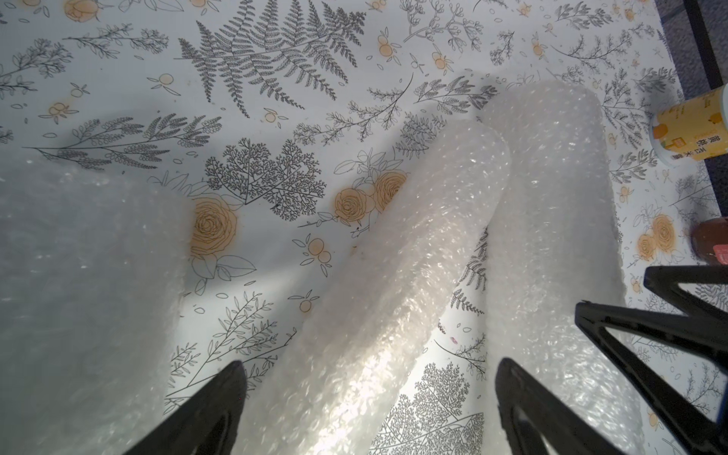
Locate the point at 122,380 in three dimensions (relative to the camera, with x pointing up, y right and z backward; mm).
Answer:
(-64, -109, -113)

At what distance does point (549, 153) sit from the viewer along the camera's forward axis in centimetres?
20.6

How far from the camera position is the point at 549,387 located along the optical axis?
174 mm

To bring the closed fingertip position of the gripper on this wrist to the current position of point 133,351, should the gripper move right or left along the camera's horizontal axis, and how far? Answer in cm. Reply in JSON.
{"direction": "left", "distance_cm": 10.8}

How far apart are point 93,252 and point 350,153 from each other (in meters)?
0.164

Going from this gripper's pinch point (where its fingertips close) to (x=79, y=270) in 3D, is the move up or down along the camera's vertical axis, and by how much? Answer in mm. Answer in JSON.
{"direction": "up", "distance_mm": 33}

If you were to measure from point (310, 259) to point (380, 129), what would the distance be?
0.123 metres

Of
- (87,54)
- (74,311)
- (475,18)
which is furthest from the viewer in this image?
(475,18)

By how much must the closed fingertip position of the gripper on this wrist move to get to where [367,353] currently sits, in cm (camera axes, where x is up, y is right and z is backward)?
(-1.8, 0.0, -5.0)

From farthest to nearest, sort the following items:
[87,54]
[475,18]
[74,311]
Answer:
[475,18] → [87,54] → [74,311]

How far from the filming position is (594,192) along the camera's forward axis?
0.644 ft

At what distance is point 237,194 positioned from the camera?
18.8 cm

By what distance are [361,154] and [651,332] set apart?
7.99 inches

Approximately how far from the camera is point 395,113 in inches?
9.24

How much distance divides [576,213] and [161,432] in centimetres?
25.3

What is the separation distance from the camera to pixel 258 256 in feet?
0.613

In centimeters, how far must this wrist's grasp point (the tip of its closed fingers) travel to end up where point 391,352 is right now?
6.0

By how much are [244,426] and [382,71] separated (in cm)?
26.4

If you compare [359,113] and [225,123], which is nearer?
[225,123]

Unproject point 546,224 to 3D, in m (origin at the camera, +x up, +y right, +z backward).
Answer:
(0.001, 0.139, -0.198)

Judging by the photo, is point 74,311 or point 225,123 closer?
point 74,311

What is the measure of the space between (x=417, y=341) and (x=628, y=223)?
32.7 cm

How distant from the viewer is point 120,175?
0.556 ft

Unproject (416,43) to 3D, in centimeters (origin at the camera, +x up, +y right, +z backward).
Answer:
(16.8, 4.9, -25.2)

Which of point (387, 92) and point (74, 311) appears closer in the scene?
point (74, 311)

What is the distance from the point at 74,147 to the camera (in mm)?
164

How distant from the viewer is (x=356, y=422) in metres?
0.139
